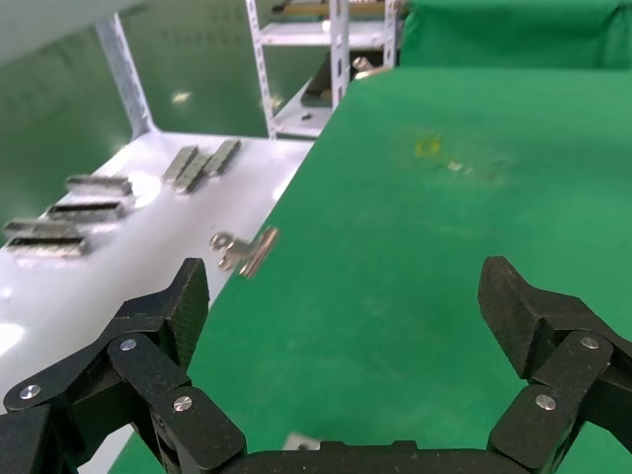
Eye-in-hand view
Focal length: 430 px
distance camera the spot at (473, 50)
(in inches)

Approx. 52.9 inches

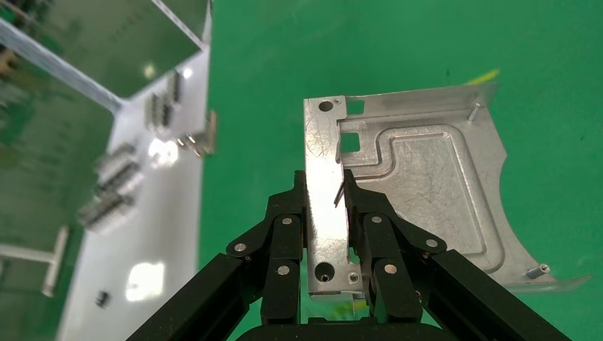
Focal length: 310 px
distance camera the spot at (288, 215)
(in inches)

Approx. 5.1 inches

